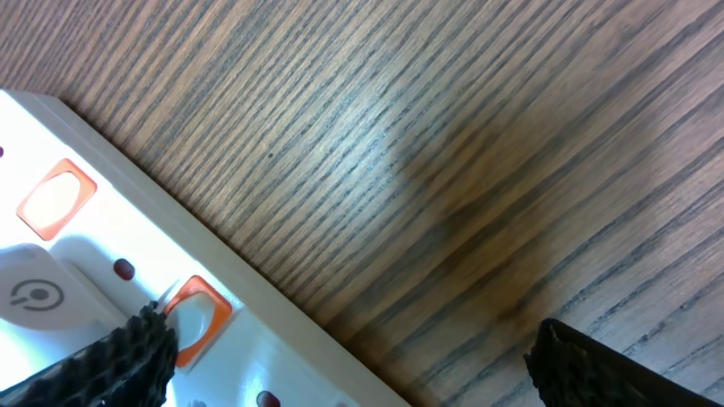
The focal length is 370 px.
The lateral shift required before the jaws line up with the switch at (194, 317) is 4.6 cm left.
Only counting the approach direction, the switch at (194, 317) is forward of the fingertip plane by 0.7 cm.
